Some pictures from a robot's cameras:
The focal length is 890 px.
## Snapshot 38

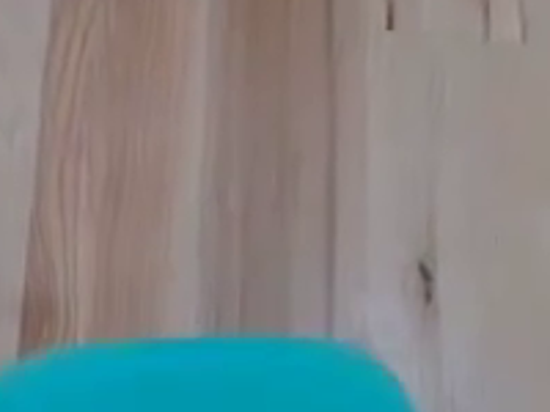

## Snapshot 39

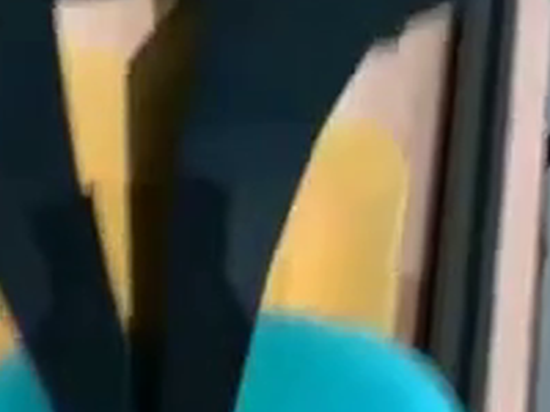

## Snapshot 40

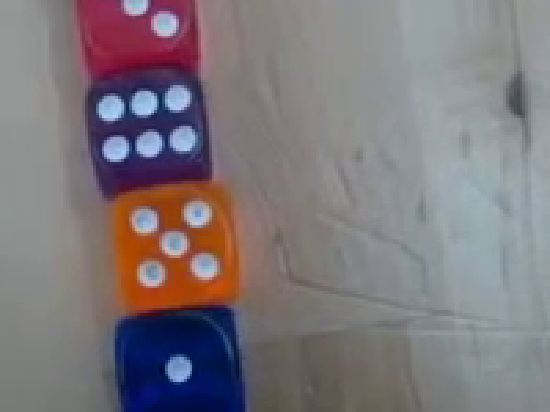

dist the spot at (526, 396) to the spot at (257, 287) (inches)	1.4
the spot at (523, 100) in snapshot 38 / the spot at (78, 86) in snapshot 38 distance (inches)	4.7
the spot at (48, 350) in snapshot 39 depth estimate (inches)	4.2
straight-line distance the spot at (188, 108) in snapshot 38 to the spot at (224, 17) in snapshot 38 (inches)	1.1
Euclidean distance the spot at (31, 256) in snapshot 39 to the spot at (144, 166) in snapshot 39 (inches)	0.8
